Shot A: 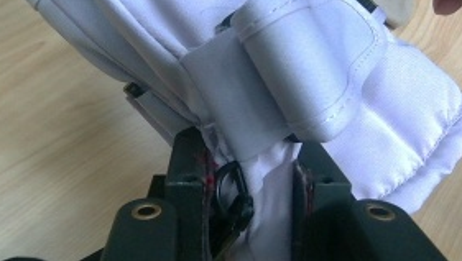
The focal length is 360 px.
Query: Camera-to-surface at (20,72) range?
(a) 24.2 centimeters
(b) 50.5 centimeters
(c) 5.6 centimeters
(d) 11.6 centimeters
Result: a
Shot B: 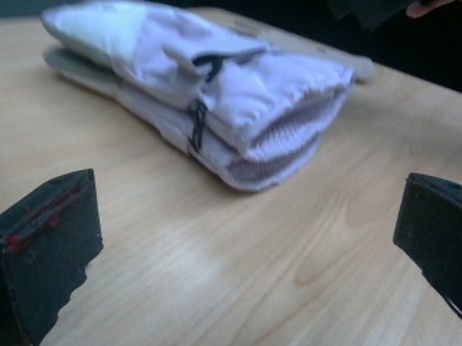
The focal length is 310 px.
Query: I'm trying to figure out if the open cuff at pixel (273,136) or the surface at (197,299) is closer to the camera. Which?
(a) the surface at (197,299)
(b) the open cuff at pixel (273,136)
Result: a
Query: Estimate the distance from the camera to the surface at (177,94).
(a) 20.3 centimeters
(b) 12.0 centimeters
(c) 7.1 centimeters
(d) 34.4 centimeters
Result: a
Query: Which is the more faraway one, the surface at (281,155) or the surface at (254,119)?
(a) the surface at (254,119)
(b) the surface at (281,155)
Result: b
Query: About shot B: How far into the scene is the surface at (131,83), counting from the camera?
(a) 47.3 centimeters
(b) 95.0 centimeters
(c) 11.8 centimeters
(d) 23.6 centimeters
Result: d
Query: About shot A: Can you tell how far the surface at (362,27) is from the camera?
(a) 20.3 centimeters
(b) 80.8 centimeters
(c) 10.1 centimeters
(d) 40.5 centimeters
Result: c
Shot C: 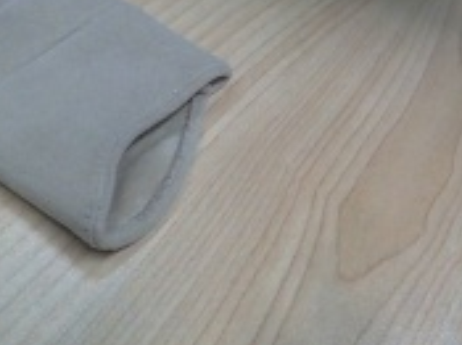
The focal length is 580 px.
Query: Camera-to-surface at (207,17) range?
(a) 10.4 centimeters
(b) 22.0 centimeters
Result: b
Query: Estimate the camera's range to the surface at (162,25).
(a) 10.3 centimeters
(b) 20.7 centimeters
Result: b
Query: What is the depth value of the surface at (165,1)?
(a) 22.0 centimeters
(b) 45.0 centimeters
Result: a
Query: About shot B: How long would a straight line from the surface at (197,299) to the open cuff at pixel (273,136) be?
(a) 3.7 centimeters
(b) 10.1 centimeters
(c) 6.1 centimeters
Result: b
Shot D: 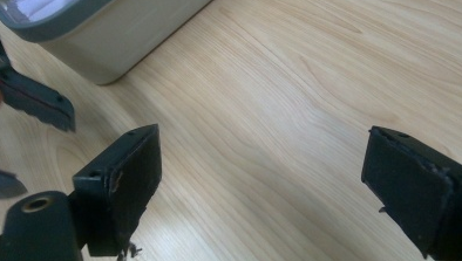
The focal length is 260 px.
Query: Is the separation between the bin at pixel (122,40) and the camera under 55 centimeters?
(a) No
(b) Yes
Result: b
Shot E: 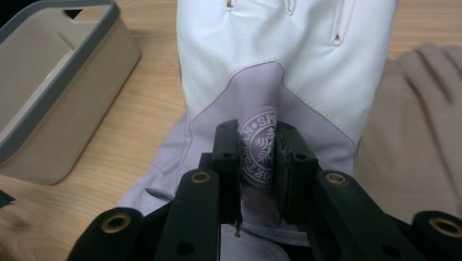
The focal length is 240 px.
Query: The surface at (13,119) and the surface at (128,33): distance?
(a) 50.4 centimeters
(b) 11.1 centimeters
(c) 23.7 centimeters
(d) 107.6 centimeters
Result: c
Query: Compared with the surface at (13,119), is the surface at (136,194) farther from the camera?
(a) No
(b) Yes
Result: a
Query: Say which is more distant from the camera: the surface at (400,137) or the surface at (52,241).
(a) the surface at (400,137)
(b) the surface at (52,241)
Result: b
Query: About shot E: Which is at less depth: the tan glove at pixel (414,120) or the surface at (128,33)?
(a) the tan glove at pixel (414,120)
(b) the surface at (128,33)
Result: a
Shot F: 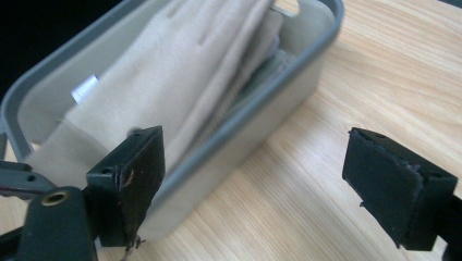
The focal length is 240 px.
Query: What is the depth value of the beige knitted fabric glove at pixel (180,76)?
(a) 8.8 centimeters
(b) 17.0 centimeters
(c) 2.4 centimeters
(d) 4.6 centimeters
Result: b
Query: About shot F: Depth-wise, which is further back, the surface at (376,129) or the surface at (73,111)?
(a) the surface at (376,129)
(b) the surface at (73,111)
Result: a
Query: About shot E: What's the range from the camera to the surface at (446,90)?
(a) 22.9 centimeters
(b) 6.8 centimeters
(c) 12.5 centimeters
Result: a
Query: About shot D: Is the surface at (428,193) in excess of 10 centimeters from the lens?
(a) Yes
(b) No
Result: b
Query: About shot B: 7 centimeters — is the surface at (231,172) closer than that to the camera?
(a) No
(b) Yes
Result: a
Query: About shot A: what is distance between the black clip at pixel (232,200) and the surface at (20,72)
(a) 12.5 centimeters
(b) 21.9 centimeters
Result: b
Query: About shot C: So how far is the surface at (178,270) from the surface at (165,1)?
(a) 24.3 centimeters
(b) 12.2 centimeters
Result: b
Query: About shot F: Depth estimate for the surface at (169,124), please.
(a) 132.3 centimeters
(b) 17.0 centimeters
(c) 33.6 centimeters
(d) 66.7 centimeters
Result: b
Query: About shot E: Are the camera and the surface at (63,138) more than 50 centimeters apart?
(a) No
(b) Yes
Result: a
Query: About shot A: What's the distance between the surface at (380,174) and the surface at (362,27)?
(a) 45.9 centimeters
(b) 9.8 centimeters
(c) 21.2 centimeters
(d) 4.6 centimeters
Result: d
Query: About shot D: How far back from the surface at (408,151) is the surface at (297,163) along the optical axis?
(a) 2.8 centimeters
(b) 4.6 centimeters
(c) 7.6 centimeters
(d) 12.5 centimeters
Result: d
